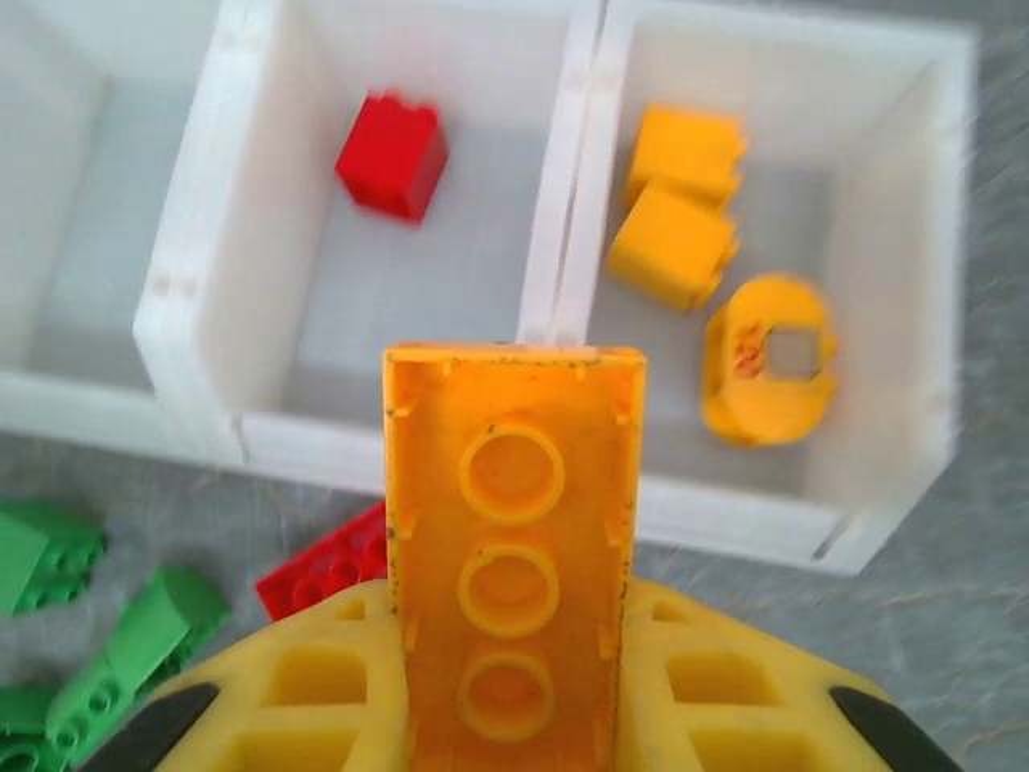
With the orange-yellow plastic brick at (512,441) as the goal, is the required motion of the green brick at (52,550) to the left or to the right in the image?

right

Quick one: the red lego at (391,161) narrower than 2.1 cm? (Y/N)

N

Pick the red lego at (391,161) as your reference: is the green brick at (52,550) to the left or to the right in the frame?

left

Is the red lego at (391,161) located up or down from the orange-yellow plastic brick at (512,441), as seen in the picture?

up

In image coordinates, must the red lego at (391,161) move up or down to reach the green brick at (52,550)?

down

